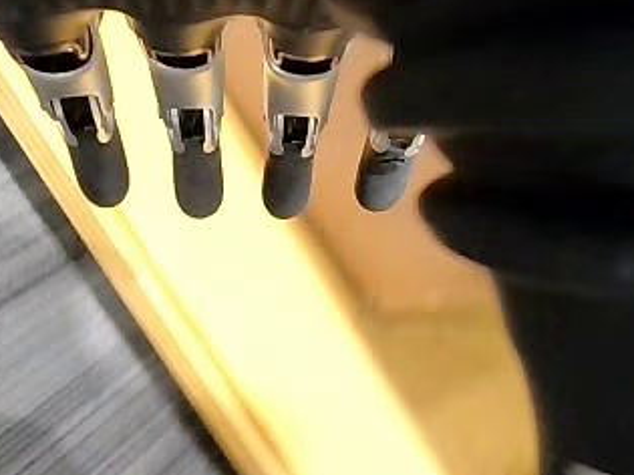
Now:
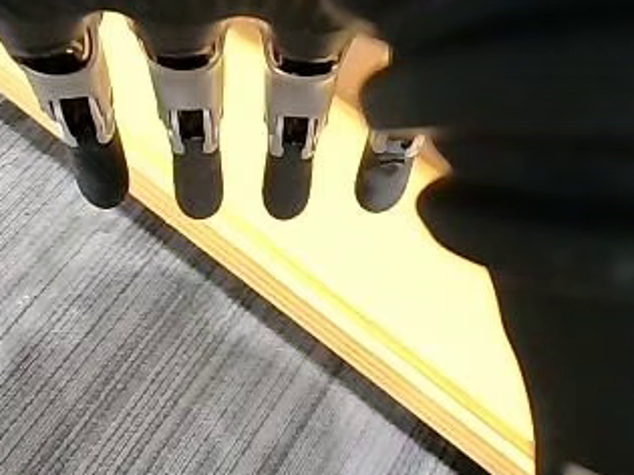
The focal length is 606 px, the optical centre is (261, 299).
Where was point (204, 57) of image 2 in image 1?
on the gripper
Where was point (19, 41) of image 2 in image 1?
on the gripper
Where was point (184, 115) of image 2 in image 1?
on the gripper
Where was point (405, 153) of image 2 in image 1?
on the gripper
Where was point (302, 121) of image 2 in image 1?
on the gripper
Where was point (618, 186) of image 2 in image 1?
on the gripper
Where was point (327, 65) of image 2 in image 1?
on the gripper
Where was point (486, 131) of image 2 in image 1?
on the gripper
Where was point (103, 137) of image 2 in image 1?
on the gripper
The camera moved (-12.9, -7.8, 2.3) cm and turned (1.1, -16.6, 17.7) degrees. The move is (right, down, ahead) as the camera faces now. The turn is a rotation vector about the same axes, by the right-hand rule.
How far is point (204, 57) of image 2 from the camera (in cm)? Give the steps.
Same point in image 1: it moves with the camera, so can't triangulate
Depth ≈ 13.1 cm
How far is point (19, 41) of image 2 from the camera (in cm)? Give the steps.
Same point in image 1: it moves with the camera, so can't triangulate
Depth ≈ 9.8 cm
